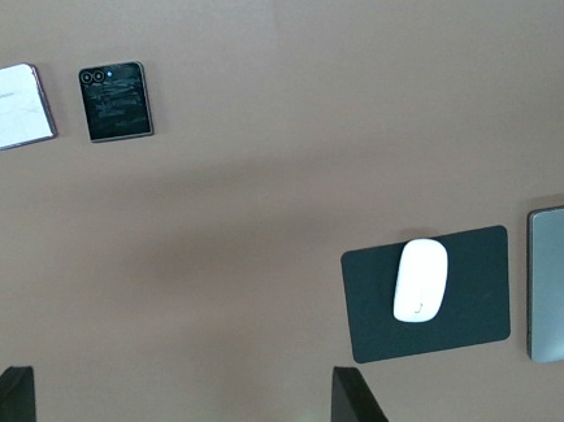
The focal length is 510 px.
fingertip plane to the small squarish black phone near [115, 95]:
42 centimetres
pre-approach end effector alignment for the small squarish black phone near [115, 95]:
left: 10 centimetres, up: 13 centimetres
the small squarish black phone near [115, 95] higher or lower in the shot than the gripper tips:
higher
